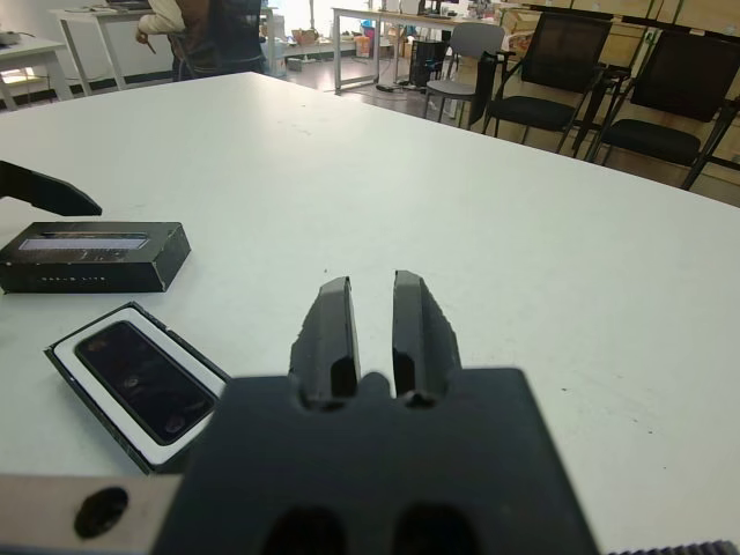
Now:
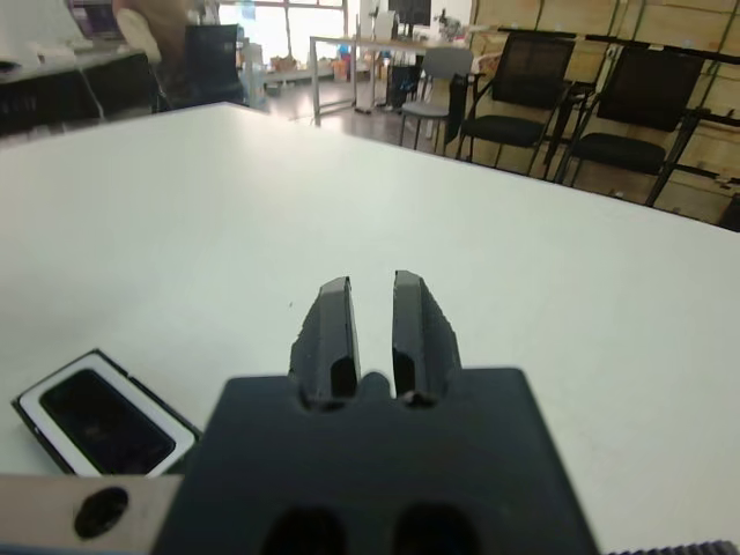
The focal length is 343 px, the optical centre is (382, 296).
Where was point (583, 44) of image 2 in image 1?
[619, 26]
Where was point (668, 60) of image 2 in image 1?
[710, 47]
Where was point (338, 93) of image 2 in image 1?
[360, 69]
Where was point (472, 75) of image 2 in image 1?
[502, 54]
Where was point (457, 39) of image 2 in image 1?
[486, 17]
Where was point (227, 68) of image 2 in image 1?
[250, 39]
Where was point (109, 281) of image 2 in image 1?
hidden
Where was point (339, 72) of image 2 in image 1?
[362, 47]
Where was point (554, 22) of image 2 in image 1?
[590, 2]
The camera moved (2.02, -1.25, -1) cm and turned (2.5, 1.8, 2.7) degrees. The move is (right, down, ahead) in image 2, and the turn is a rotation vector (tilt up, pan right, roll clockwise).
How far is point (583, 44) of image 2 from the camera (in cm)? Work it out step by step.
Match in image 1: (619, 26)
Lens distortion: too large to triangulate
Depth by eye: about 203.6 cm
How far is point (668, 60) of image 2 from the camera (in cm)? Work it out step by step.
Match in image 1: (710, 47)
Lens distortion: too large to triangulate
Depth by eye: about 170.2 cm
